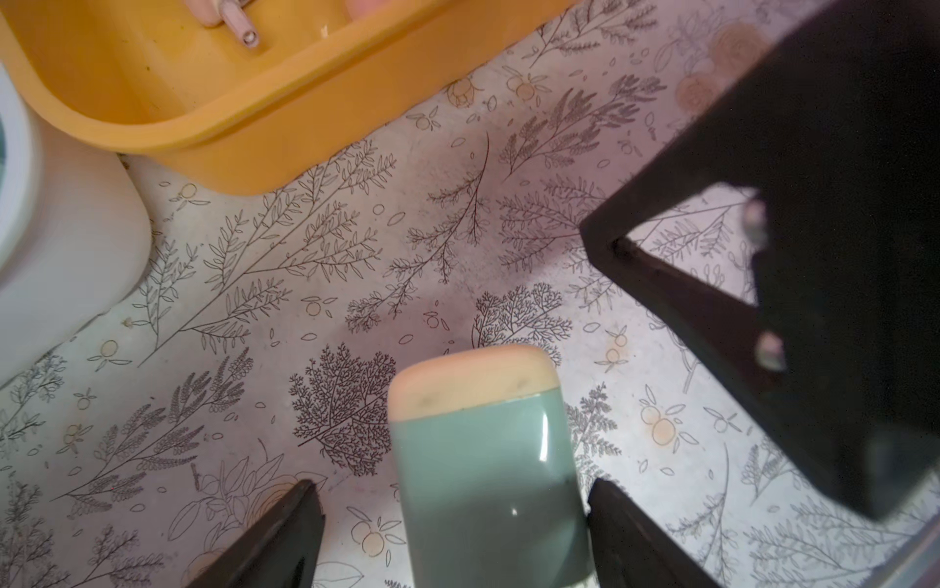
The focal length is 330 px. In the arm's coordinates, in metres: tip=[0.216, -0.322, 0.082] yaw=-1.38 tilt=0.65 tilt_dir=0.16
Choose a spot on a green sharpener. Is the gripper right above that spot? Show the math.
Green sharpener: pixel (483, 473)
Spot straight below the gripper: (457, 489)
Gap right in the picture ~ 0.006 m
Gap up in the picture ~ 0.009 m
Picture right, in the arm's axes = (cos(yaw), sin(yaw)) = (cos(-1.38), sin(-1.38)) = (0.190, -0.982)
Picture up, in the arm's axes = (-sin(yaw), cos(yaw)) = (0.982, 0.190)
Move = gap right * picture right + gap up * picture up = 0.006 * (0.190, -0.982) + 0.009 * (0.982, 0.190) = (0.010, -0.004) m
Target = tip + move = (0.216, -0.322) + (0.010, -0.004) = (0.226, -0.326) m
Distance to move = sqrt(0.010**2 + (-0.004)**2) = 0.011 m
Lined up (within 0.02 m)? 0.011 < 0.02, so yes
